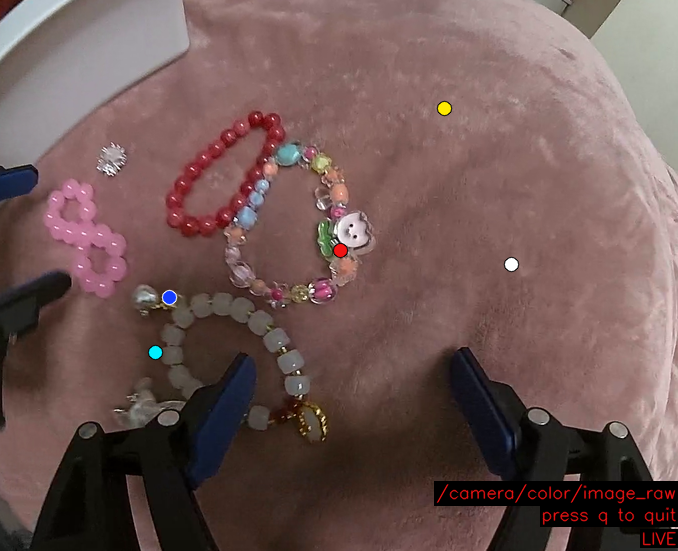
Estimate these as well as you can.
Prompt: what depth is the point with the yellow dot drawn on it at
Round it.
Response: Depth: 14 centimeters.

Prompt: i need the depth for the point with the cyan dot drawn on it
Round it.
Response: Roughly 12 centimeters.

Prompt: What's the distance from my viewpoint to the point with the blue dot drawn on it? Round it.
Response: The point with the blue dot drawn on it sits about 13 centimeters away.

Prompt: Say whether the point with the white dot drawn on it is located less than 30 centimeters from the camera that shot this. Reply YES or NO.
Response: YES.

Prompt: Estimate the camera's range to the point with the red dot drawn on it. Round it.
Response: The point with the red dot drawn on it sits about 13 centimeters away.

